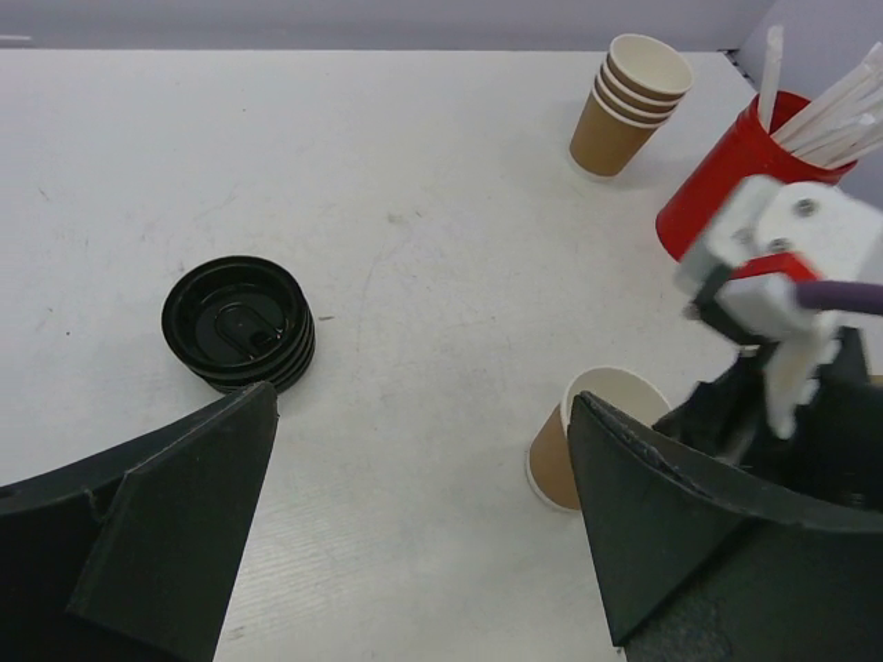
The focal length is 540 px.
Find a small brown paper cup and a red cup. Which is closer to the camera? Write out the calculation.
Small brown paper cup: pixel (609, 138), depth ≈ 55.5 cm
Red cup: pixel (747, 152), depth ≈ 47.0 cm
Compare the depths: 47.0 < 55.5
Closer to the camera: red cup
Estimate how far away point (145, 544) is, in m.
0.086
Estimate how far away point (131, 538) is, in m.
0.082
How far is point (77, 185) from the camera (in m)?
0.455
